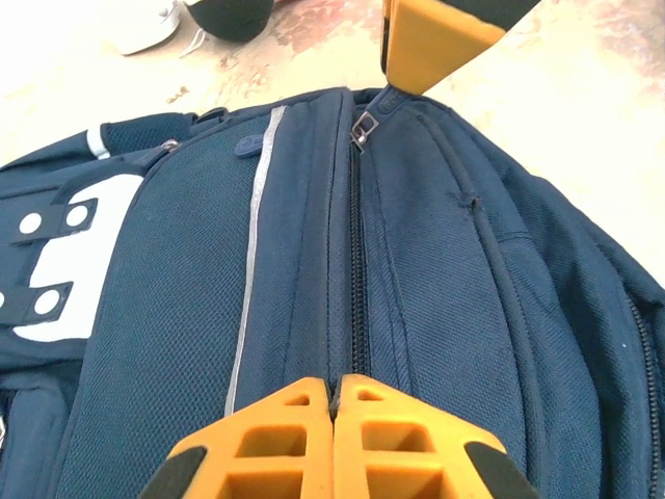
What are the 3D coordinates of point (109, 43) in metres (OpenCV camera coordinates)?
(-0.289, -0.271, 0.531)

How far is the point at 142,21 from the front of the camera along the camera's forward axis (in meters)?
0.47

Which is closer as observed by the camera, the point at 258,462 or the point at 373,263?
the point at 258,462

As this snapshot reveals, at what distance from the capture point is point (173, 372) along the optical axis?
147mm

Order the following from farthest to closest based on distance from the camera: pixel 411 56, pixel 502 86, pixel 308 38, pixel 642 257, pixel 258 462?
pixel 308 38 > pixel 502 86 > pixel 642 257 > pixel 411 56 > pixel 258 462

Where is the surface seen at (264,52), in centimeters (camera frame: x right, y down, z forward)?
(-7.0, -21.4, 44.1)

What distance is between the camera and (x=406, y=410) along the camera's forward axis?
2.88 inches

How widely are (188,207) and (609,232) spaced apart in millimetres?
250

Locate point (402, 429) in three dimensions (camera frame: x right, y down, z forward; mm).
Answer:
(13, 32, 71)

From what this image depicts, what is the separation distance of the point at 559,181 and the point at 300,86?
0.810ft

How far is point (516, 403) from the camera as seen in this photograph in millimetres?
130

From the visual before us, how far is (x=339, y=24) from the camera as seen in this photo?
438 millimetres

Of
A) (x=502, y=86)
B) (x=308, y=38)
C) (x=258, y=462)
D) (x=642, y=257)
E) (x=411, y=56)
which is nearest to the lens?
(x=258, y=462)

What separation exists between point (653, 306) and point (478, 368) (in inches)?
4.25

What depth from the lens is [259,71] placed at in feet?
1.39

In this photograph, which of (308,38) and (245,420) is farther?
(308,38)

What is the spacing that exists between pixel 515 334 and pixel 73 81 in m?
0.57

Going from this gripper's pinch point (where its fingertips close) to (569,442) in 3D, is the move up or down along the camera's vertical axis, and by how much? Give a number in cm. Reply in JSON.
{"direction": "down", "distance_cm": 3.5}

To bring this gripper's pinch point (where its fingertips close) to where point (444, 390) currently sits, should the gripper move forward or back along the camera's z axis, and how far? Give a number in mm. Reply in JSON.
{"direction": "forward", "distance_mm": 37}

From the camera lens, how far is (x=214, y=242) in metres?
0.17

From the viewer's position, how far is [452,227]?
161 mm

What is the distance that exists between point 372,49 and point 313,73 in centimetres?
6.4

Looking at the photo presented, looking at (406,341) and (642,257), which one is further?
(642,257)

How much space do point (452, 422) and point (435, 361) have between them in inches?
2.65

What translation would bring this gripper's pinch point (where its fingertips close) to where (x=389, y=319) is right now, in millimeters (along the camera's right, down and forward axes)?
(19, -11, 46)

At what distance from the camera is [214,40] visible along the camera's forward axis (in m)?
0.48

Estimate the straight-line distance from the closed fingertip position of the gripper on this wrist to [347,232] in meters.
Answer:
0.07
